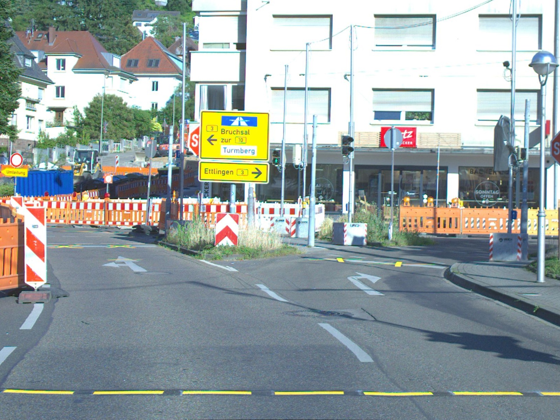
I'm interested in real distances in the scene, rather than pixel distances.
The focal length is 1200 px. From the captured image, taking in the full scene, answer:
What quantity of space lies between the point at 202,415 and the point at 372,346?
405 cm

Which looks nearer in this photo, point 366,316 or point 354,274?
point 366,316

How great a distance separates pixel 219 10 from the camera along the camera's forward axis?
5075 centimetres

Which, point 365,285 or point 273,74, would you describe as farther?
point 273,74

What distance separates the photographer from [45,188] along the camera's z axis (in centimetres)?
5799

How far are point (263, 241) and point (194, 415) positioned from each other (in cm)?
1966

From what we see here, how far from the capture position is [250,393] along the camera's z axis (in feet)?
29.8

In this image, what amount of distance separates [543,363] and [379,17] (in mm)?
39041

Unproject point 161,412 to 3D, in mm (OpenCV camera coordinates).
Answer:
(-816, 1394, 8290)

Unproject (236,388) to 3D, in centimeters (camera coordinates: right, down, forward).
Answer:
(-34, 139, 937)

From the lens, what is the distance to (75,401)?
8684 mm

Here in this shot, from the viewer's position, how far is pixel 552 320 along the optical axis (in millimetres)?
15057

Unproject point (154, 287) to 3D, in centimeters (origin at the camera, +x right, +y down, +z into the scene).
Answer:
(-199, 122, 1898)

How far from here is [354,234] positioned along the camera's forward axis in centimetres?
3265

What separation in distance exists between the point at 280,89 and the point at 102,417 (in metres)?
42.1

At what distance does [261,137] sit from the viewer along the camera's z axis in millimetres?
29140

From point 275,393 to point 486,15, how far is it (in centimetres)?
4079

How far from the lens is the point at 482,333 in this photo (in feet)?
43.3

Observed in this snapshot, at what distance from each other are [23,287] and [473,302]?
6386 mm

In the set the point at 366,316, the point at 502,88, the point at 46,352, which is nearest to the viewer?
the point at 46,352

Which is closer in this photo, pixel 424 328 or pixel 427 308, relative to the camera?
pixel 424 328

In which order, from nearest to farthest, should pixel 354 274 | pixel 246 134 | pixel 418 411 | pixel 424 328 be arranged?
pixel 418 411, pixel 424 328, pixel 354 274, pixel 246 134

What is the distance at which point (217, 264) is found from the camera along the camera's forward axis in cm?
2451
